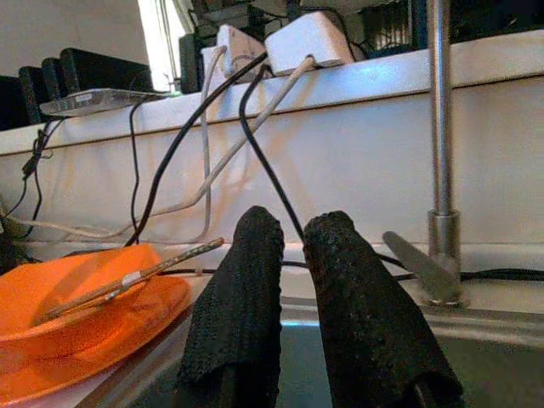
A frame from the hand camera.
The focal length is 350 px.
distance camera the spot at pixel (430, 337)
(in cm) No need to be exact.
6 cm

Estimate the true distance between the spot at pixel (248, 35) and the spot at pixel (365, 381). (in cm) No need to be exact.
46 cm

Tell me how far into the scene the spot at pixel (444, 314) sits, measured from the camera. (in cm) No need to be exact.
31 cm

